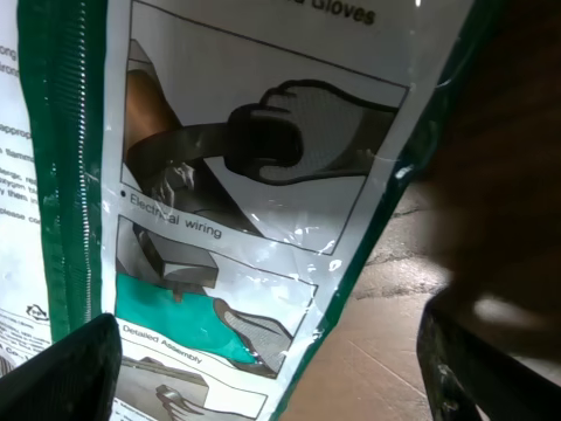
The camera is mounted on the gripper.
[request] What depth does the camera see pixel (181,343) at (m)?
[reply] 0.107 m
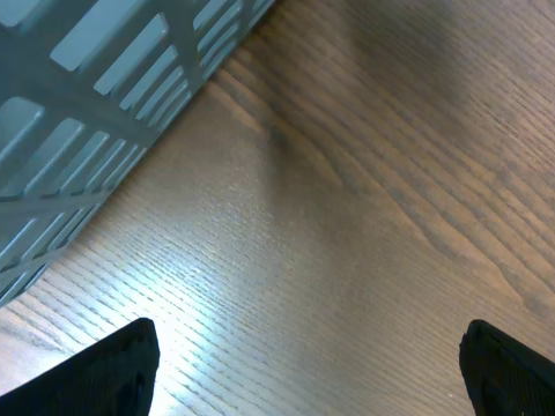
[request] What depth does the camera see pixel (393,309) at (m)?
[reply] 0.255 m
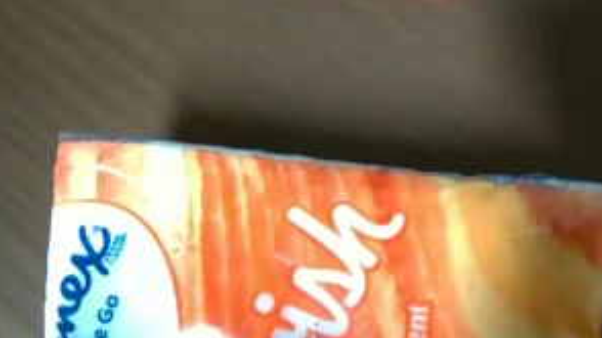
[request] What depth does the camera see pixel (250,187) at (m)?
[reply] 0.075 m
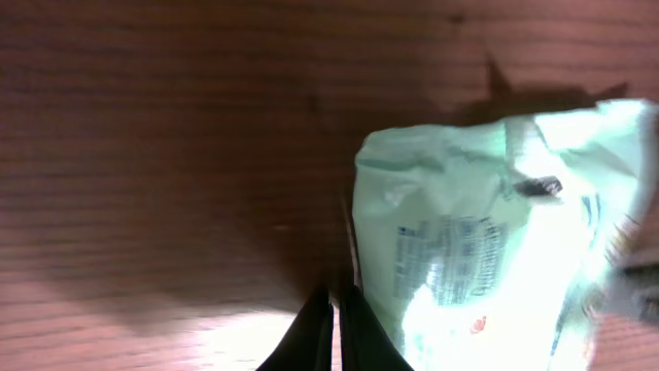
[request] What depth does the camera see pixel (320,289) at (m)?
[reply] 0.092 m
